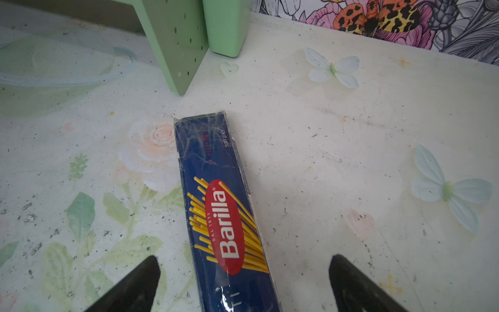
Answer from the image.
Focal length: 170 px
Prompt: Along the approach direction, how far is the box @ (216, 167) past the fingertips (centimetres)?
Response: about 10.7cm

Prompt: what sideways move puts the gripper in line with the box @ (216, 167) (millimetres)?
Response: left: 29mm

